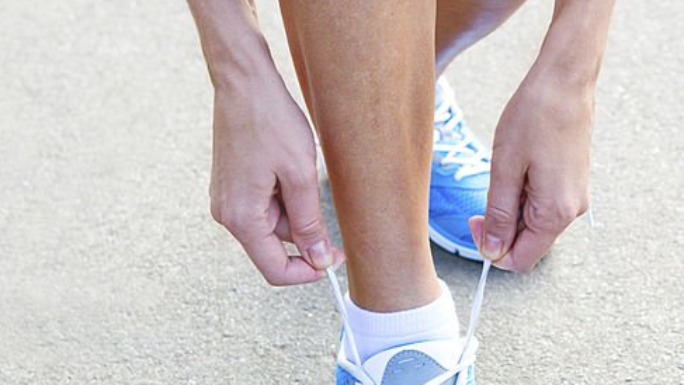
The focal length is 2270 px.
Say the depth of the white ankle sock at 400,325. 115.6 cm.
